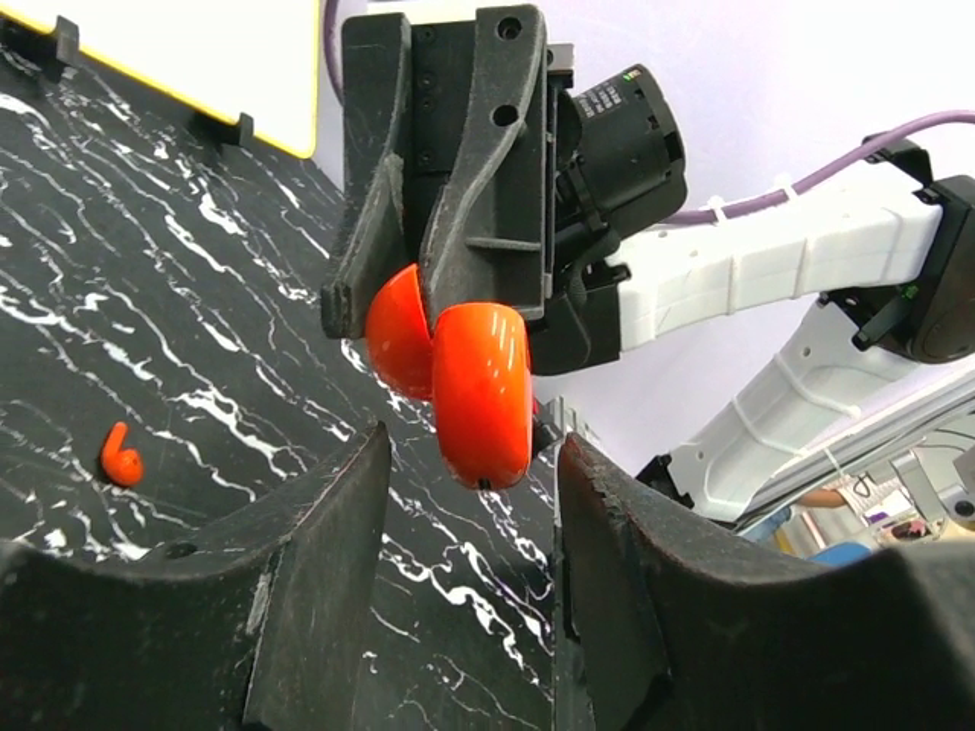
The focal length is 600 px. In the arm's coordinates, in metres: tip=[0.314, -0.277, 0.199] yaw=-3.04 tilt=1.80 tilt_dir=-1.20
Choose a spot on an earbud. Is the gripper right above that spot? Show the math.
Earbud: pixel (124, 468)
Going straight down, the gripper lands at: (91, 720)
Offset right in the picture ≈ -0.047 m (measured parallel to the ground, though from here the point appears right of the landing spot)
Offset up in the picture ≈ 0.089 m
Picture right, in the arm's axes = (cos(yaw), sin(yaw)) = (cos(-3.04), sin(-3.04)) = (-0.995, -0.101)
Picture up, in the arm's axes = (-sin(yaw), cos(yaw)) = (0.101, -0.995)
Move = offset right * picture right + offset up * picture up = -0.047 * (-0.995, -0.101) + 0.089 * (0.101, -0.995) = (0.056, -0.084) m
New position = tip + move = (0.314, -0.277) + (0.056, -0.084) = (0.370, -0.361) m
Distance to move = sqrt(0.056^2 + (-0.084)^2) = 0.101 m
Lined up (within 0.02 m)? 0.101 >= 0.02, so no
